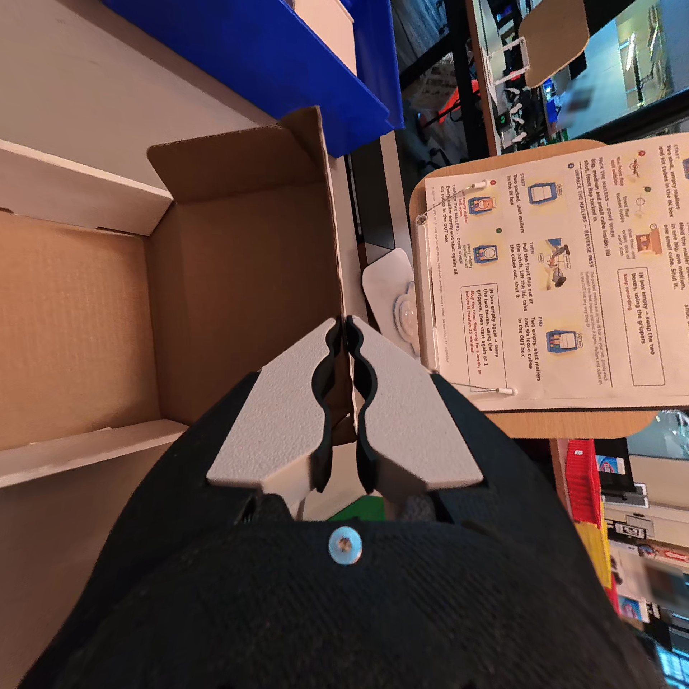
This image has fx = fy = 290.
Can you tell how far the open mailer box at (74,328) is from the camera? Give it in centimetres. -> The camera is 18.7 cm from the open mailer box at (74,328).
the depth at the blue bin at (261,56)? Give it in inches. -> 10.3 in.
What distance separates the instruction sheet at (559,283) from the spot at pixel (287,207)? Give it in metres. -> Roughly 0.318 m in a straight line.
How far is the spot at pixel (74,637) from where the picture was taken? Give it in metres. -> 0.043 m.
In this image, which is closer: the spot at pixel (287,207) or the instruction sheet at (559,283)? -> That would be the spot at pixel (287,207).
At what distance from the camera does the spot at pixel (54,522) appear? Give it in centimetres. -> It's 17.0 cm away.
